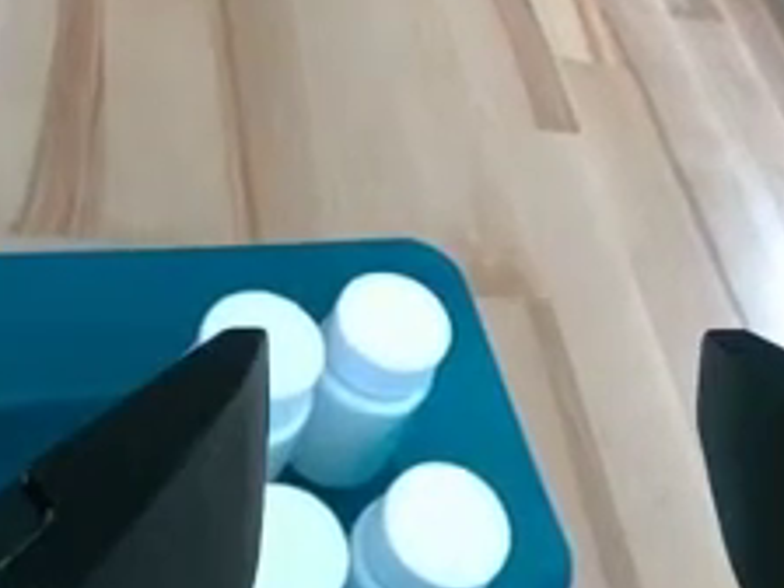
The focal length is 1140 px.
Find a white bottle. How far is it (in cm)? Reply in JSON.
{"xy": [390, 330], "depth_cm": 33.2}
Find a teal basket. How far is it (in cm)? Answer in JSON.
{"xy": [33, 337], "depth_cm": 34.0}
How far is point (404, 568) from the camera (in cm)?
28.7
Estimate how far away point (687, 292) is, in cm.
49.1
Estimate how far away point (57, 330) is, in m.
0.34
